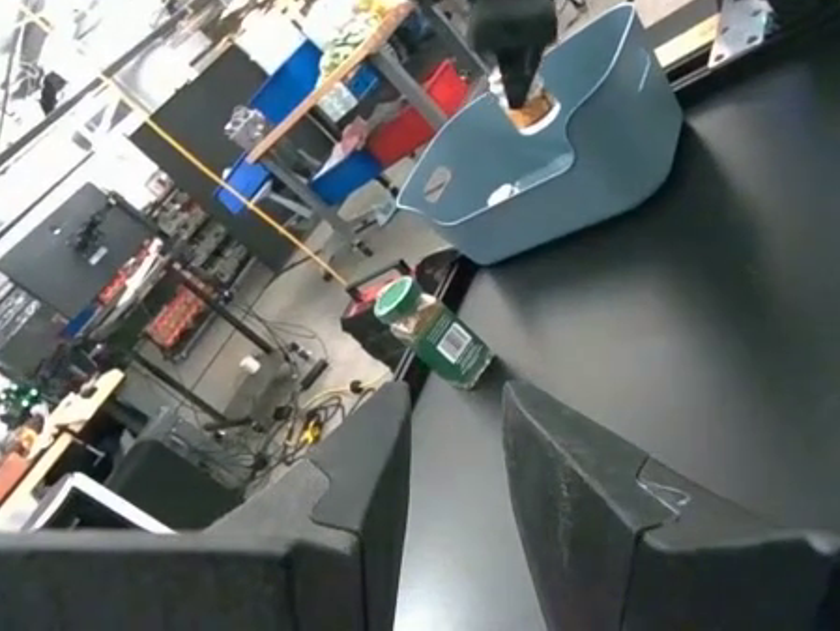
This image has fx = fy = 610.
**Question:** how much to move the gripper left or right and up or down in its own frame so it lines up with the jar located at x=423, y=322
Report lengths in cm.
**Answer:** 0.7 to the right, 13.9 down

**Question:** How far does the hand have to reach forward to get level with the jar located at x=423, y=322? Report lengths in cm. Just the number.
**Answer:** 38.2

